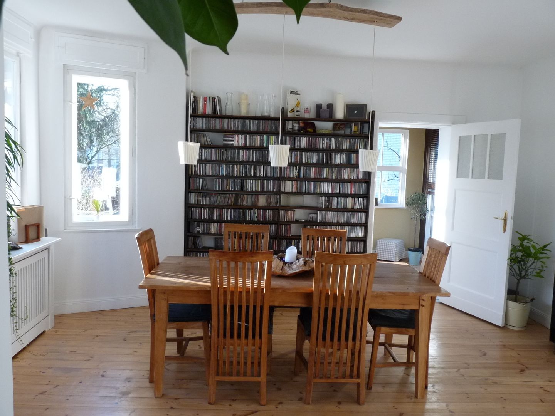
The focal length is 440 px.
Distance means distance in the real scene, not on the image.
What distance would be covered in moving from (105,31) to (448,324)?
449 centimetres

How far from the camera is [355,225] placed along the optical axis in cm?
516

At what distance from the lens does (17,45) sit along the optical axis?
3.82 metres

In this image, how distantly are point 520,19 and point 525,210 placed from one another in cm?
216

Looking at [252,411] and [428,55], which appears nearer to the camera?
[252,411]

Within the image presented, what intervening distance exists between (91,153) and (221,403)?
9.44 ft

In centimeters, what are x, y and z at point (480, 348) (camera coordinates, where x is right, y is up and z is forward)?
(181, -125, 392)

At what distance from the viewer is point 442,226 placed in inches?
205

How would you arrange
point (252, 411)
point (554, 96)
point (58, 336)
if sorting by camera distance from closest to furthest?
point (252, 411) → point (58, 336) → point (554, 96)

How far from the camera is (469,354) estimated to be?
3.78 m

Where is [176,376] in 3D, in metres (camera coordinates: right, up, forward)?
(-0.74, -1.24, 3.24)

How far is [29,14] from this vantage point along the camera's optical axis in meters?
3.83

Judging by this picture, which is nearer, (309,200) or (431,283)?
(431,283)

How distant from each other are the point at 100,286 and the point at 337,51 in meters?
3.55

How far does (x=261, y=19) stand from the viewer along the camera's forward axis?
384 centimetres

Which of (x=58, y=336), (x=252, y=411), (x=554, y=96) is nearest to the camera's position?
(x=252, y=411)

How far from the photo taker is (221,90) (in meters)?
4.98

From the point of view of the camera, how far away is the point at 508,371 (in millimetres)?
3488

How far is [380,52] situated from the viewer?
4.76 meters

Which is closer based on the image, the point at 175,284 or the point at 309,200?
the point at 175,284

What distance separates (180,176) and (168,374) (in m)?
2.19

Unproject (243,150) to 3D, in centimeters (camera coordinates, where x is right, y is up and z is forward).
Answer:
(-38, 65, 496)

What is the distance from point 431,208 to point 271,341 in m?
5.04
